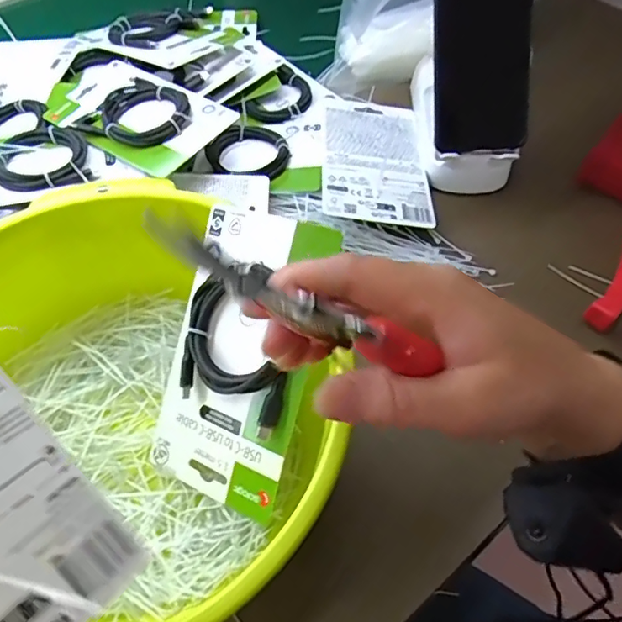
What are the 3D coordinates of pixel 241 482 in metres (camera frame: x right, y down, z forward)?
(-0.042, 0.105, 0.326)

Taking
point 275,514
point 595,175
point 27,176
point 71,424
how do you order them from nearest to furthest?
1. point 275,514
2. point 71,424
3. point 27,176
4. point 595,175

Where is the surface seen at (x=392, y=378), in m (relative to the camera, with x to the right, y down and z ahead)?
(0.029, 0.024, 0.188)

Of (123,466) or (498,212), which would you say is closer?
(123,466)

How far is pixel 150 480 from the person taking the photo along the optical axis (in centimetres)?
35.4

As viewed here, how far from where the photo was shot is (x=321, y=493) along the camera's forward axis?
0.25m

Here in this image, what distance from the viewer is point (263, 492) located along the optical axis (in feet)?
1.04

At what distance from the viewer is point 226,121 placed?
1.577 feet

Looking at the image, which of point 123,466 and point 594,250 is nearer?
point 123,466

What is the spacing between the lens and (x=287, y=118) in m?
0.55

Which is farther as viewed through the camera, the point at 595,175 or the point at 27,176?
the point at 595,175

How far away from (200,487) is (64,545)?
145 millimetres

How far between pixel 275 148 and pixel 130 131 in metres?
0.13

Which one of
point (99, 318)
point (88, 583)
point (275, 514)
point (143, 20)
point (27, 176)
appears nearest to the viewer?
point (88, 583)

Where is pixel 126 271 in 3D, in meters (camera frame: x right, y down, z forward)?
(-0.141, -0.030, 0.406)

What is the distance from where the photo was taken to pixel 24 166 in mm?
468

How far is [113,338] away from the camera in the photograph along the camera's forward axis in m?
0.40

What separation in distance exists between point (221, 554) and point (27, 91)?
1.685ft

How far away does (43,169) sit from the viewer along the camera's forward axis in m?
0.47

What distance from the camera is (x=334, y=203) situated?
0.46 m

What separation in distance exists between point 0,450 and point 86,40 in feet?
1.78

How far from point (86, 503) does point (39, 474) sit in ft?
0.07
